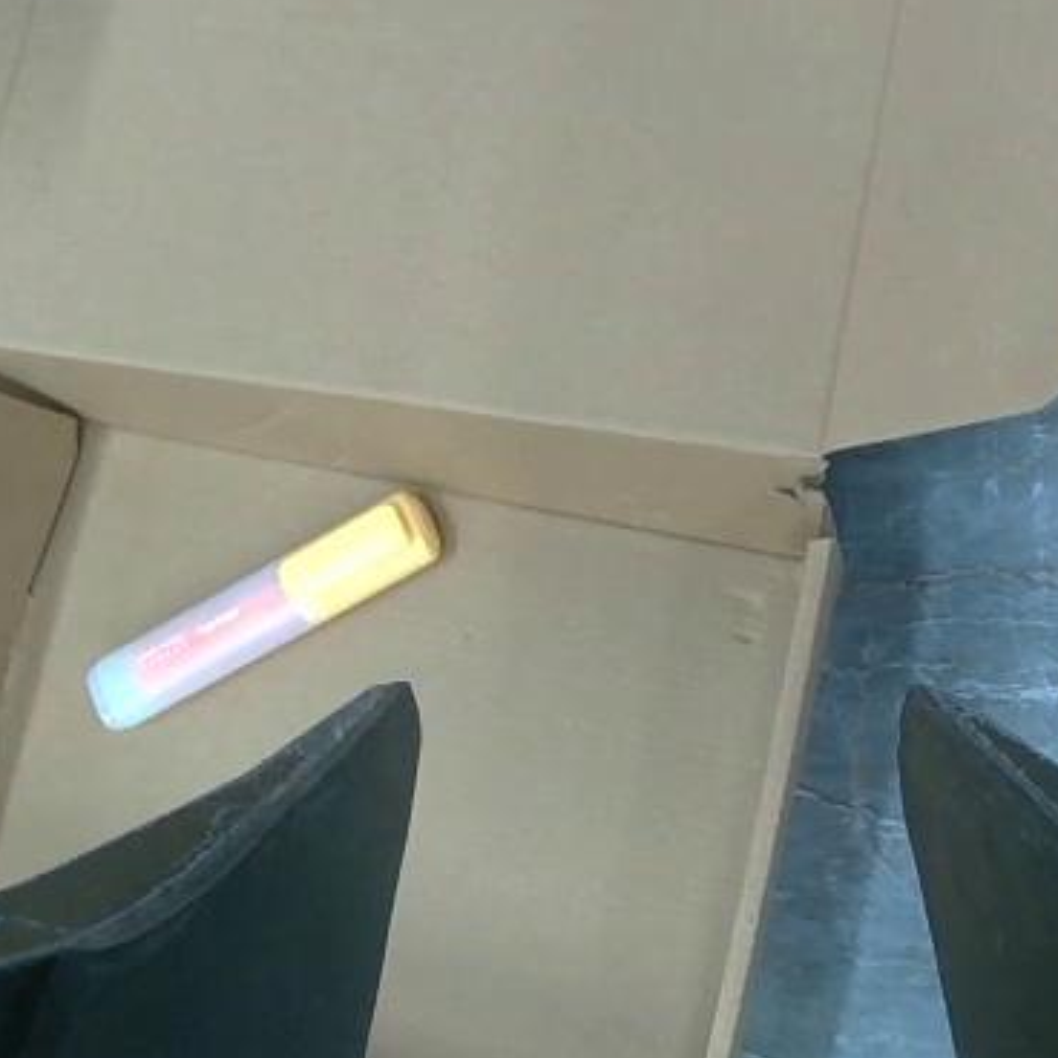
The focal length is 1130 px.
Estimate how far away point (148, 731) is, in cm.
34.7
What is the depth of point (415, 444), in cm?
30.5
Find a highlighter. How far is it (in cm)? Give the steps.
Pixel: (383, 544)
Edge pixels: (94, 707), (433, 518)
Apparent size = √((433 − 94)² + (707 − 518)²) = 388 px
Real size ≈ 12.0 cm
Depth = focal length × real size / apparent size = 1130 × 12.0 / 388 = 34.9 cm
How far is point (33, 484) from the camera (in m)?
0.347
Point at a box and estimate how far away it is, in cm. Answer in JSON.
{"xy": [570, 199], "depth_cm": 27.7}
